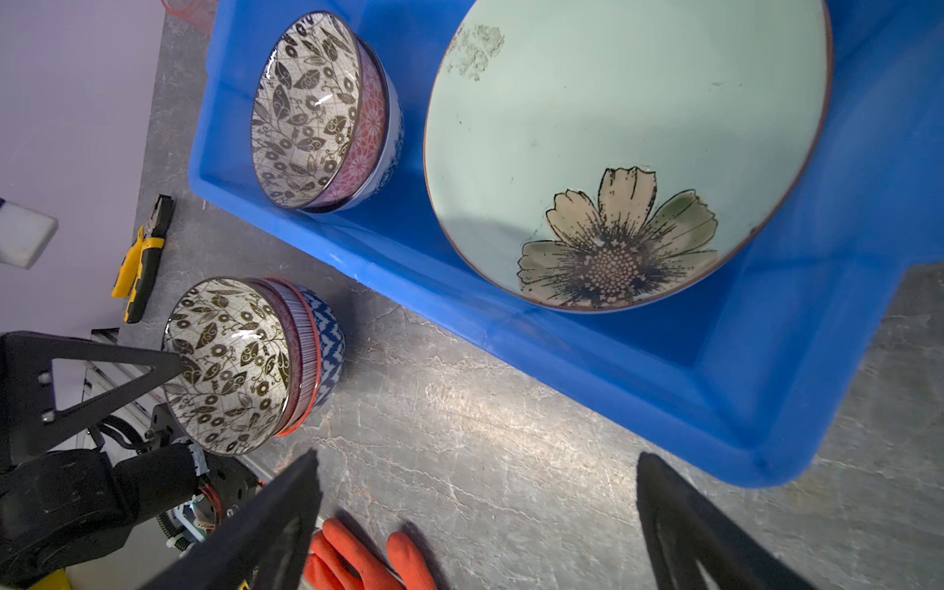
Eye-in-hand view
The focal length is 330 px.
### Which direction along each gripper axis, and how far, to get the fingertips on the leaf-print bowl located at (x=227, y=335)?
It's 205 mm left, 72 mm down and 168 mm forward.

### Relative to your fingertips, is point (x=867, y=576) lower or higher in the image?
In the image, point (x=867, y=576) appears lower than the fingertips.

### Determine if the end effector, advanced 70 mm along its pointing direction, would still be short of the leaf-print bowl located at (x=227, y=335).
Yes.

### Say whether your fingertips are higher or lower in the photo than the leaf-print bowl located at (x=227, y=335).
In the photo, the fingertips appear lower than the leaf-print bowl located at (x=227, y=335).

